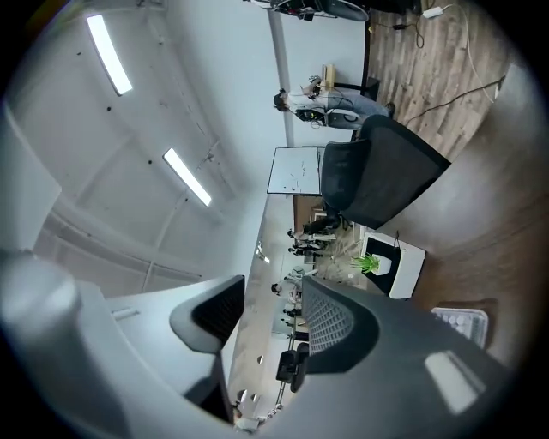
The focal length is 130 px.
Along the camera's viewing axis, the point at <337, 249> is 11.0 feet out.
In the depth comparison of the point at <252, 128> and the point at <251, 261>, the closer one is the point at <252, 128>.
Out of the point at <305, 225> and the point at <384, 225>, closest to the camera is the point at <384, 225>.
